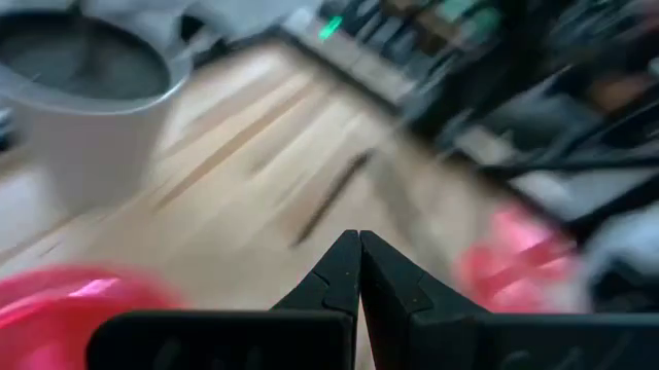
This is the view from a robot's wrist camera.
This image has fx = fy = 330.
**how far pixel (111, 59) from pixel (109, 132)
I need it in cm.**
8.5 cm

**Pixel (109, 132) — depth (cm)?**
23.8 cm

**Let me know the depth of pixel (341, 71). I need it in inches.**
27.6 in

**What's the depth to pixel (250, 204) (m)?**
0.400 m

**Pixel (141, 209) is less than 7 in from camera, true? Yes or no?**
no

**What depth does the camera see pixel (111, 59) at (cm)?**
28.0 cm

